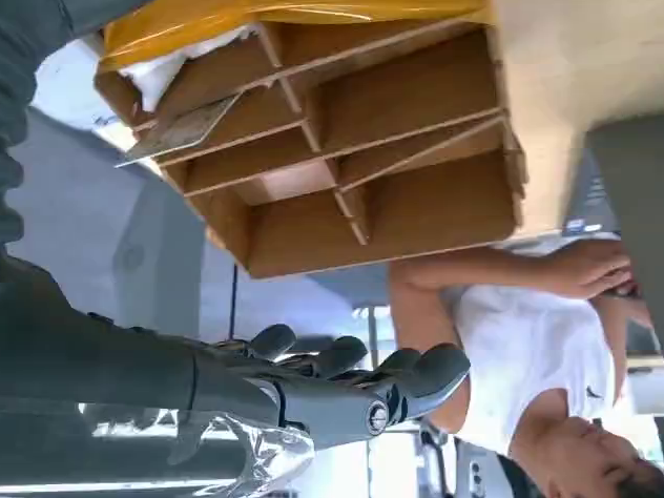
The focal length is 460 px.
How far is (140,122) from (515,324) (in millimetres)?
771

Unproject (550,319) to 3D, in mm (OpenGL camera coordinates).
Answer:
(411, -134, -858)

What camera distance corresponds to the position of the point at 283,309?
406.4 centimetres

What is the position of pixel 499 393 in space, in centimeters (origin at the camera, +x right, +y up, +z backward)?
(30.9, -26.7, -83.7)

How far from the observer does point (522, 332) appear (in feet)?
2.773

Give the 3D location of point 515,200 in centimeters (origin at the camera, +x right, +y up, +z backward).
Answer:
(10.9, 2.9, -27.3)

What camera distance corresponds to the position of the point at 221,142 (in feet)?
0.842

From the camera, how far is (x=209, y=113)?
0.227 meters

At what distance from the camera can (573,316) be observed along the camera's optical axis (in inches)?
34.09

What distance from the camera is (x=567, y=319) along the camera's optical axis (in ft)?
2.830

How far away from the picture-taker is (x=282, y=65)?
0.731 ft

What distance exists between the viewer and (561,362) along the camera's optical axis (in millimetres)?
847

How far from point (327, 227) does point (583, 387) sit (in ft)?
2.486

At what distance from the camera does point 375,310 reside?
4253 mm
